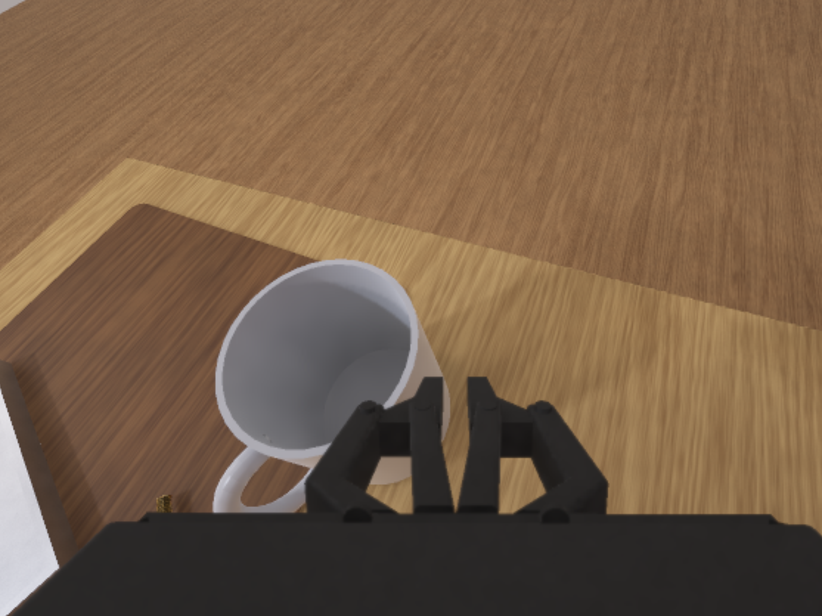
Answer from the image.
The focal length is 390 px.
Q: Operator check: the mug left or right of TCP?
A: Left.
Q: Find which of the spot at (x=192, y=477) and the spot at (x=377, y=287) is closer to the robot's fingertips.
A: The spot at (x=377, y=287).
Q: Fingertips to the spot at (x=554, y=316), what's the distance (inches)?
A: 6.8 inches.
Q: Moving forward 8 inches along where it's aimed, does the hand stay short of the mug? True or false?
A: False.
